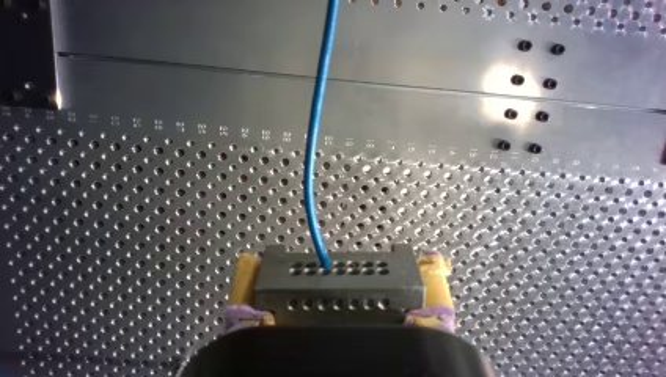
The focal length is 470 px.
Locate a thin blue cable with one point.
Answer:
(311, 157)

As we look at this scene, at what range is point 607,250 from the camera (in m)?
0.50

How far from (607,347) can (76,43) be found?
2.069 feet

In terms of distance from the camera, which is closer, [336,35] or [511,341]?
[336,35]

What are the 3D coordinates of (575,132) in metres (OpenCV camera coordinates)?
(0.233, -0.067, 0.460)

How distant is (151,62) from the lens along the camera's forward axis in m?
0.43

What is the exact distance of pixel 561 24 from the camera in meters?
0.43

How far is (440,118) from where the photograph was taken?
17.87 inches

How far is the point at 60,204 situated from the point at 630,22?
0.57m

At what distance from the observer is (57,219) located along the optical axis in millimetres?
476

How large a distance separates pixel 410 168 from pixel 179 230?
0.793ft

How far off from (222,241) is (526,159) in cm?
31.6

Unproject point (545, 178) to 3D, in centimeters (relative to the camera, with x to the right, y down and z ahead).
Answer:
(21.1, -2.3, 47.4)

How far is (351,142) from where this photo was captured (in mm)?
459

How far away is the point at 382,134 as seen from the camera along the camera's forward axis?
0.46m

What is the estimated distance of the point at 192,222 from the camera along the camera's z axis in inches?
18.97

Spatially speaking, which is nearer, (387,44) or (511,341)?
(387,44)
